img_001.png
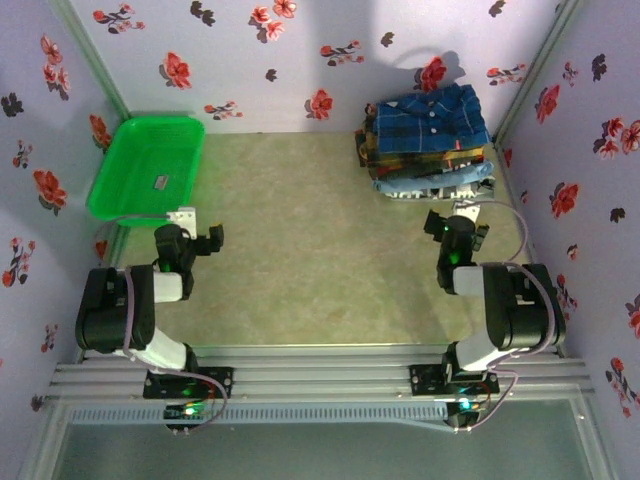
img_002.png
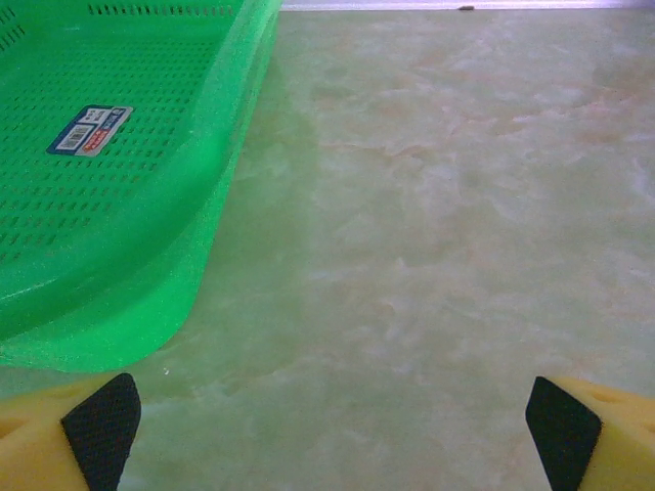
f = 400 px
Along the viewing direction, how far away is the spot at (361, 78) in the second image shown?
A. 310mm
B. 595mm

A. 310mm

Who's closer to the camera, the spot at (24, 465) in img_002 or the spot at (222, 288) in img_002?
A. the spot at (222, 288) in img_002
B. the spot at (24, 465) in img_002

B. the spot at (24, 465) in img_002

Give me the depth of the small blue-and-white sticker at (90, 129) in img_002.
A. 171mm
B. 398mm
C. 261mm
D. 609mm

C. 261mm

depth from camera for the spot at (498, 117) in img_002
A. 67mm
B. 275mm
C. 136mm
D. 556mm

B. 275mm

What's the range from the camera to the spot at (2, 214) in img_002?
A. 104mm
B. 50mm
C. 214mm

C. 214mm

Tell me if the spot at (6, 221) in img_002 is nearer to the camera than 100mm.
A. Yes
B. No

B. No

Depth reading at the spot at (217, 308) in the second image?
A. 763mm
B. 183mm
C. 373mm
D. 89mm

B. 183mm

